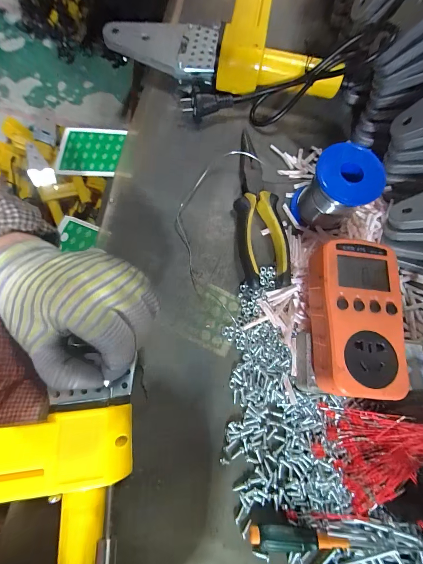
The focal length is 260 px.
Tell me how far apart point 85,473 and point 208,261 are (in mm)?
197

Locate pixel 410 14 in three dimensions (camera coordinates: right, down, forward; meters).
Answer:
(0.167, -0.224, 0.236)

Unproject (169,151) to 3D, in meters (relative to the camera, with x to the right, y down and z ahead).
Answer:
(-0.047, -0.143, 0.296)

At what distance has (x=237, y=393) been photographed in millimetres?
237

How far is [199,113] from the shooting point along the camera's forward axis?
29.6cm

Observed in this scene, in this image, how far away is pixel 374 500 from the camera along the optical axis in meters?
0.21

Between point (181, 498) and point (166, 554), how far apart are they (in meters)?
0.04

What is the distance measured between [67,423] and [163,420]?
0.269 ft

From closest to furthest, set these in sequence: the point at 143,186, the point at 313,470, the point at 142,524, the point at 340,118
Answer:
the point at 142,524
the point at 313,470
the point at 143,186
the point at 340,118

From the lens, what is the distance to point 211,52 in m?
0.29

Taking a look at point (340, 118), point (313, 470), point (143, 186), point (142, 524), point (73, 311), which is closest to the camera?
point (73, 311)

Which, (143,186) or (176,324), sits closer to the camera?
(176,324)

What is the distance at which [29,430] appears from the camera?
0.544ft

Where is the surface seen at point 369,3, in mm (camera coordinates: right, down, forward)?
(150, -265, 267)

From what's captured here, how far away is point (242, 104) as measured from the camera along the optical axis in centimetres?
31.2

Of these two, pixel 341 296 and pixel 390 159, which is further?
pixel 390 159

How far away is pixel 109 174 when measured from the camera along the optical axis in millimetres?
291

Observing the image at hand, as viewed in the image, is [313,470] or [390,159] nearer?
[313,470]

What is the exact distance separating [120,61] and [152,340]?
69.34 inches

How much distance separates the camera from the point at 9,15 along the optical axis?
4.856 feet

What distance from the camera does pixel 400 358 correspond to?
19.7cm

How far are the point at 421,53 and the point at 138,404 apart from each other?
395mm

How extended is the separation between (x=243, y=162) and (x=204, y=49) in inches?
5.31
